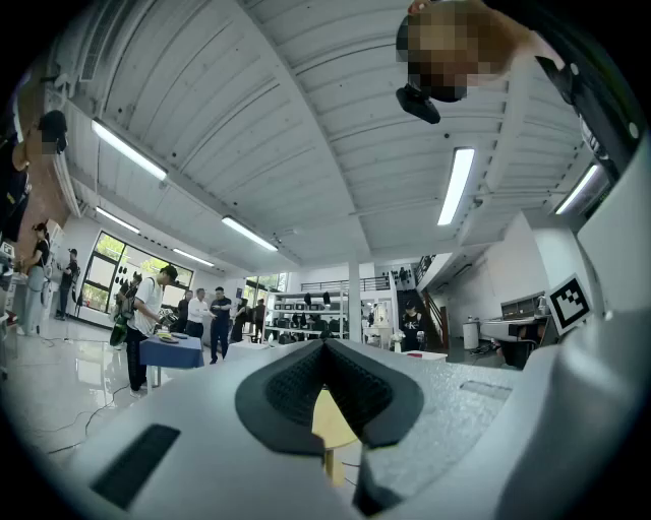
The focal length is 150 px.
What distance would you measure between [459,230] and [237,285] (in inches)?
296.85

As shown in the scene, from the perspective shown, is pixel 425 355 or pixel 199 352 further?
pixel 425 355

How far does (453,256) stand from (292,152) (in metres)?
4.13

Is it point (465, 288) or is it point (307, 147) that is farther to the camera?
point (465, 288)

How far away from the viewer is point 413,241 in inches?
123.50

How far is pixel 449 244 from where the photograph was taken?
9.474 feet

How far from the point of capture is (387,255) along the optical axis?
3.40 meters

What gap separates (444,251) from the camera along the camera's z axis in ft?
9.51

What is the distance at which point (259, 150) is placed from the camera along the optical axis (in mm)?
1450

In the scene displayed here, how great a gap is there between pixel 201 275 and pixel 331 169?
584.7cm

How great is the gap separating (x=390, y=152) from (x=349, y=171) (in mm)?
522

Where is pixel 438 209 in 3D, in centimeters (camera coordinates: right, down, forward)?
(191.0, -83.1, 213.5)

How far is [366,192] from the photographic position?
201.3cm

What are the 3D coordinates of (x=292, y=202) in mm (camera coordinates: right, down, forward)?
(-485, -879, 2253)

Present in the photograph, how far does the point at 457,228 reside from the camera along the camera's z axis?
2505 millimetres

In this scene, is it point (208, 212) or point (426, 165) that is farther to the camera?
point (208, 212)

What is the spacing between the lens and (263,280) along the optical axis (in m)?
6.80

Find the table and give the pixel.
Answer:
(332,421)
